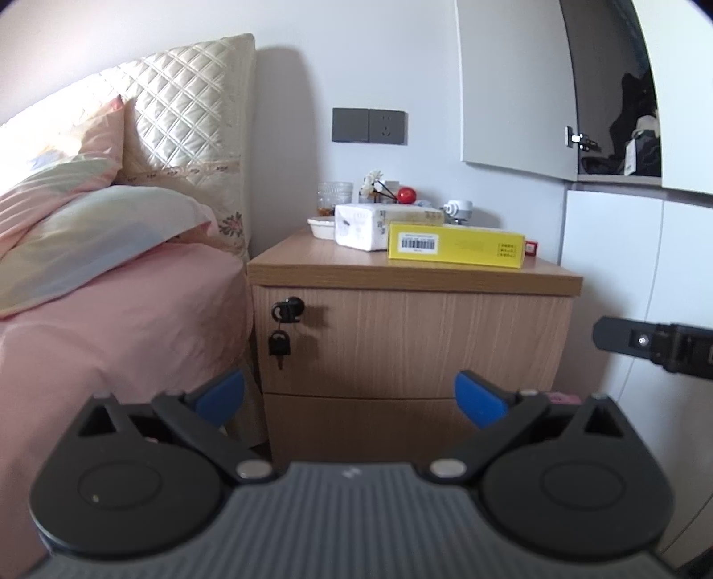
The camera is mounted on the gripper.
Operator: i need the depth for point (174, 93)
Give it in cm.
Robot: 54.5 cm
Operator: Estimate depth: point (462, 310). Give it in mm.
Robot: 364 mm
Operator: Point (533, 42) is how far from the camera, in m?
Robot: 0.601 m
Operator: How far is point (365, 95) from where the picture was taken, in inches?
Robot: 27.3 in
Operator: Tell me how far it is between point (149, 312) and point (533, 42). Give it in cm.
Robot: 105.7 cm
